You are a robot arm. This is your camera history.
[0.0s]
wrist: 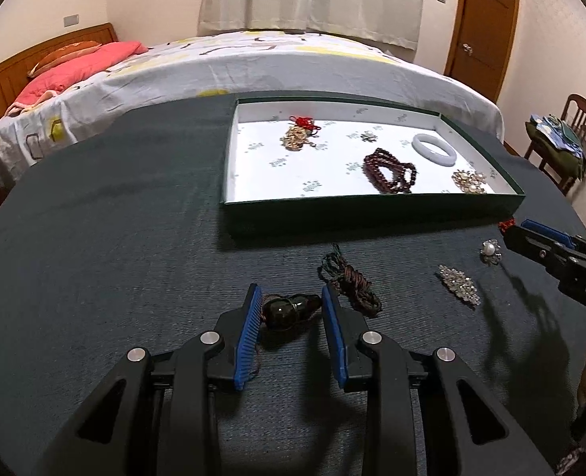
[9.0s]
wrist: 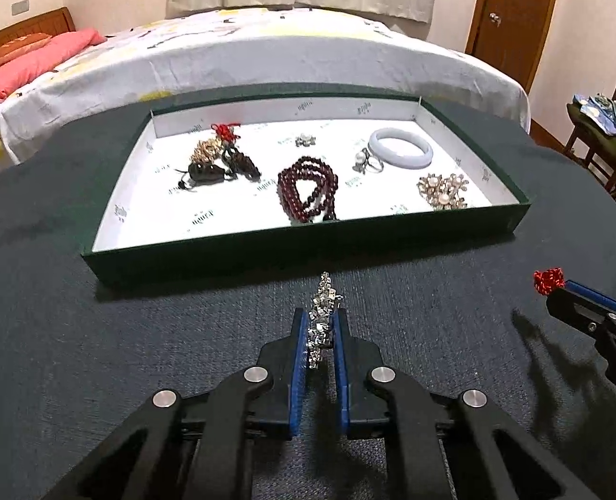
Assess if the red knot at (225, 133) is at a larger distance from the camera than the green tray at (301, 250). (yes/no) yes
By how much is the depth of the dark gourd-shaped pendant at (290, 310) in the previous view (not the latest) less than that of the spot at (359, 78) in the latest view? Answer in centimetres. 35.8 cm
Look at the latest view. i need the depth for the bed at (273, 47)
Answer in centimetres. 43.7 cm
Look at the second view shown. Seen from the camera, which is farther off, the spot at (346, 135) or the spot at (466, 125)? the spot at (466, 125)
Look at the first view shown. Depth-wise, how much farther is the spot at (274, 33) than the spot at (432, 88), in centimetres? 71.5 cm
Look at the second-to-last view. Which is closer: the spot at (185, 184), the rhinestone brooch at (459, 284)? the rhinestone brooch at (459, 284)
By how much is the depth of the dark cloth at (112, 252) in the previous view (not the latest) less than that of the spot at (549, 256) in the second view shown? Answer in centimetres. 4.3 cm
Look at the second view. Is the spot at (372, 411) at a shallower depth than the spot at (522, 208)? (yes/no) yes
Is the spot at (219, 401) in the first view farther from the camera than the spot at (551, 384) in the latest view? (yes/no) no
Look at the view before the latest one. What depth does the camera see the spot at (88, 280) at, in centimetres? 13.9 cm
